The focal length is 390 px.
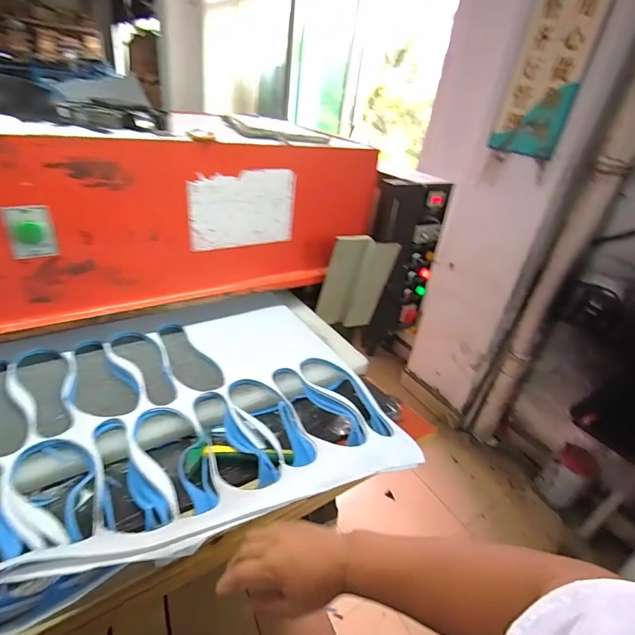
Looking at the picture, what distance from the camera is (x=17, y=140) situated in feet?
1.962

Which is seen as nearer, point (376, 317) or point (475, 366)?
point (376, 317)

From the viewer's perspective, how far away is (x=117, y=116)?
2.492 feet

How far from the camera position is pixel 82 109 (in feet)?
2.431

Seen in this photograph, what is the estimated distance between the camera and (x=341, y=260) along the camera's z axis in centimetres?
100.4

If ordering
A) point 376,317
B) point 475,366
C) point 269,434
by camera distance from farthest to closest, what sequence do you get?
point 475,366 > point 376,317 > point 269,434

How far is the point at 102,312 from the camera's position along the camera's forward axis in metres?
0.767

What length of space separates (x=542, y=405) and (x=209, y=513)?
186.0 cm

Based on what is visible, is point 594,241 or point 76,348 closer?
point 76,348

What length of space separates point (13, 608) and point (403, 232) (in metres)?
1.040

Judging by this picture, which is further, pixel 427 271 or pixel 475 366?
pixel 475 366

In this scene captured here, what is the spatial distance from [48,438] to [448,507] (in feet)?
5.663

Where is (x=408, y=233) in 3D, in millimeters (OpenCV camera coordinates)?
(258, -238, 1099)

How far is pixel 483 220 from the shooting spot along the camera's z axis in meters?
1.710

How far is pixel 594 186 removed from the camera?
1.373m

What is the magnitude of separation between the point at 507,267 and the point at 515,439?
0.958 meters

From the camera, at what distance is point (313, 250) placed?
3.296 ft

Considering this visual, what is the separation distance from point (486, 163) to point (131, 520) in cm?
172.3

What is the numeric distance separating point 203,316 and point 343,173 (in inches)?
19.29

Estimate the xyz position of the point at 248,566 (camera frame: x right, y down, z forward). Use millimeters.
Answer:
(-70, 254, 395)

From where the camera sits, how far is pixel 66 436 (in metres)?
0.596

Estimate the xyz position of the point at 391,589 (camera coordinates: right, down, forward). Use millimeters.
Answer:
(68, 250, 355)

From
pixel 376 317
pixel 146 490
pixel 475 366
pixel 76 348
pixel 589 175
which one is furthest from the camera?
pixel 475 366
